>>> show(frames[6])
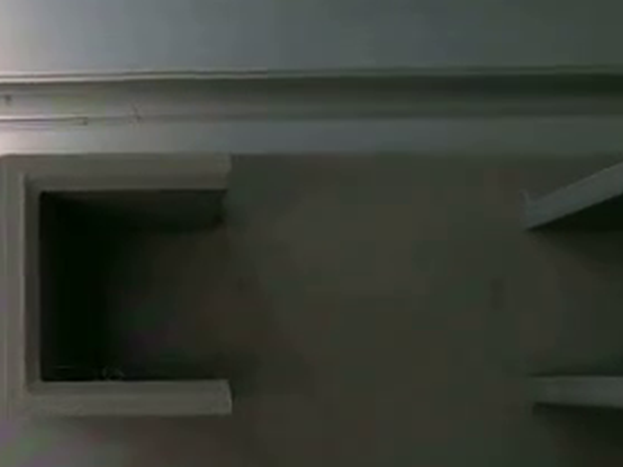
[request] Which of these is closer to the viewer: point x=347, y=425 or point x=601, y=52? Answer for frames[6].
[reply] Point x=347, y=425
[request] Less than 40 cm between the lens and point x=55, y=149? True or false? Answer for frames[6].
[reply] True
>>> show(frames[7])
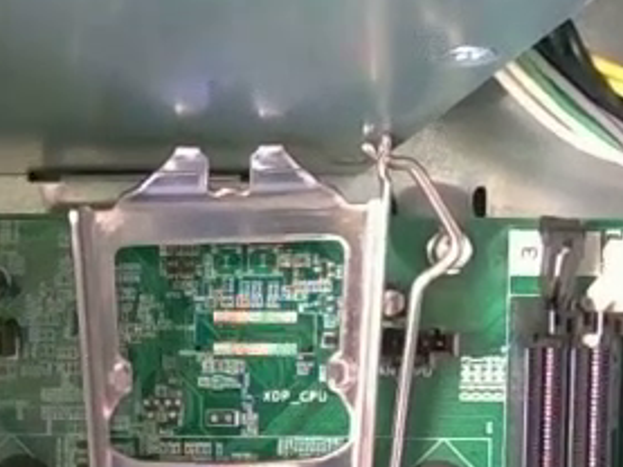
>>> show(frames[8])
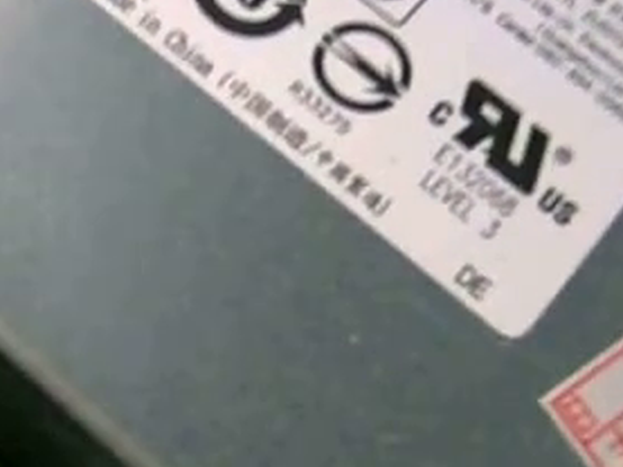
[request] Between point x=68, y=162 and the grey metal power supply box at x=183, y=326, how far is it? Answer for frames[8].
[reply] Approximately 1.1 cm
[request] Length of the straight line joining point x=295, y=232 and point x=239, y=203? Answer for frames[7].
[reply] Approximately 1.0 cm
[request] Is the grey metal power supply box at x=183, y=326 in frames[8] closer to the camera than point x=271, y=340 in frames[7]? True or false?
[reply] True
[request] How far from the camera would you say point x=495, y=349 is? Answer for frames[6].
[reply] Approximately 17.6 cm
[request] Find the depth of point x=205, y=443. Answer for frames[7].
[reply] Approximately 15.5 cm
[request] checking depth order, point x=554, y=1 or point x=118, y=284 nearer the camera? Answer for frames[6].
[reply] Point x=118, y=284
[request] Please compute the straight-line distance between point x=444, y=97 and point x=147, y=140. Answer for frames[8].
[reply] Approximately 1.8 cm
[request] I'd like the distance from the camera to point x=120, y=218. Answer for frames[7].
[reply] Approximately 13.2 cm
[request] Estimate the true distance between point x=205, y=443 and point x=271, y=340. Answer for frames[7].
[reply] Approximately 2.2 cm
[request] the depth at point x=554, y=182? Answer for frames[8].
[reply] Approximately 5.5 cm
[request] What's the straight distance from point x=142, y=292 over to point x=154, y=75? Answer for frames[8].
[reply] Approximately 1.3 cm
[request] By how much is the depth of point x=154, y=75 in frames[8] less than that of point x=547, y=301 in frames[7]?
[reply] 10.8 cm
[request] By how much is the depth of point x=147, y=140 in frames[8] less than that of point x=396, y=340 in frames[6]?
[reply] 12.2 cm
